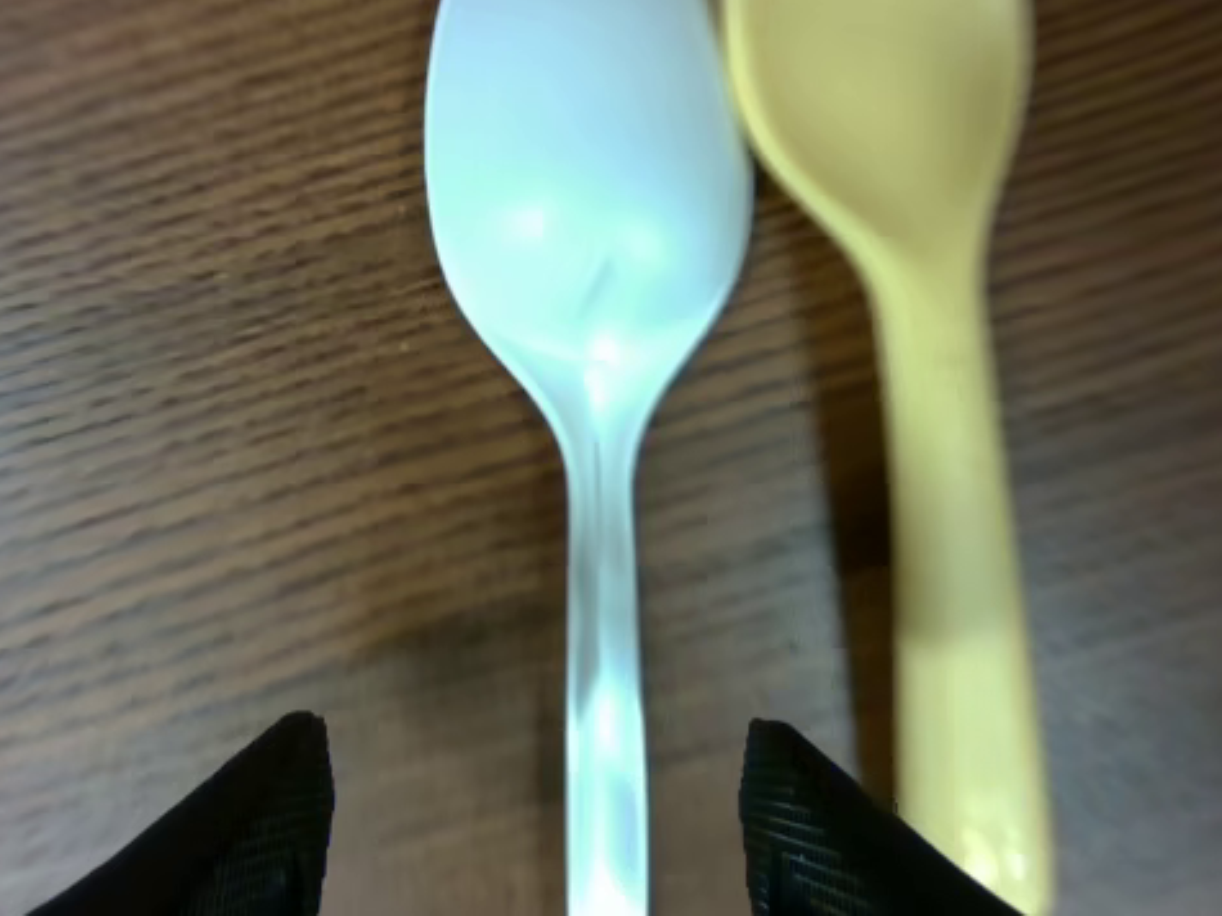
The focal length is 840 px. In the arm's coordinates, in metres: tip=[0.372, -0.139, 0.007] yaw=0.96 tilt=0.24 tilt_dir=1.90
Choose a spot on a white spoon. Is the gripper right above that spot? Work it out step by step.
White spoon: pixel (592, 222)
Going straight down, the gripper lands at: (514, 676)
Error right in the picture ≈ 0.007 m
Error up in the picture ≈ 0.058 m
Picture right, in the arm's axes = (cos(yaw), sin(yaw)) = (cos(0.96), sin(0.96)) = (0.574, 0.819)
Picture up, in the arm's axes = (-sin(yaw), cos(yaw)) = (-0.819, 0.574)
Move = error right × picture right + error up × picture up = 0.007 × (0.574, 0.819) + 0.058 × (-0.819, 0.574) = (-0.043, 0.039) m
Goal = tip + move = (0.372, -0.139) + (-0.043, 0.039) = (0.329, -0.100) m
Distance to move = √((-0.043)² + 0.039²) = 0.058 m
Lined up (within 0.02 m)? 0.058 ≥ 0.02, so no
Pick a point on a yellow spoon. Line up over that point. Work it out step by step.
Yellow spoon: pixel (930, 376)
Going straight down, the gripper lands at: (514, 676)
Error right in the picture ≈ 0.048 m
Error up in the picture ≈ 0.042 m
Picture right, in the arm's axes = (cos(yaw), sin(yaw)) = (cos(0.96), sin(0.96)) = (0.574, 0.819)
Picture up, in the arm's axes = (-sin(yaw), cos(yaw)) = (-0.819, 0.574)
Move = error right × picture right + error up × picture up = 0.048 × (0.574, 0.819) + 0.042 × (-0.819, 0.574) = (-0.007, 0.063) m
Goal = tip + move = (0.372, -0.139) + (-0.007, 0.063) = (0.365, -0.076) m
Distance to move = √((-0.007)² + 0.063²) = 0.063 m
Lined up to begin with (within 0.02 m)? 0.063 ≥ 0.02, so no
